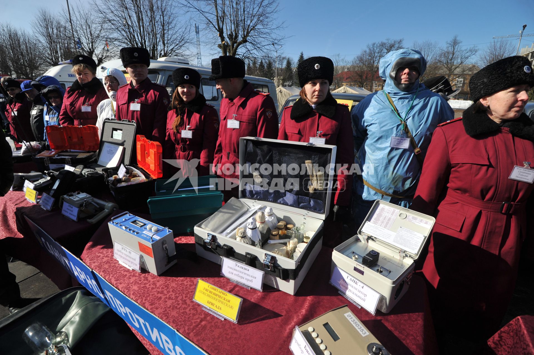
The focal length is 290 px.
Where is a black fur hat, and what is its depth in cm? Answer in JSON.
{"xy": [227, 67], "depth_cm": 185.3}
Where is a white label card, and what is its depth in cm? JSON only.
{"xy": [355, 290], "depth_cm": 104.3}
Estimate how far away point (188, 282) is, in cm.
114.0
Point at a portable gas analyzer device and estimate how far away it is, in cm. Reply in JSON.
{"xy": [385, 251], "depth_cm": 111.0}
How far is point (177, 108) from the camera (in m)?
2.124
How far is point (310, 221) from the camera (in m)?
1.317
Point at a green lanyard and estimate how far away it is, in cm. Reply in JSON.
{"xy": [407, 113], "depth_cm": 164.0}
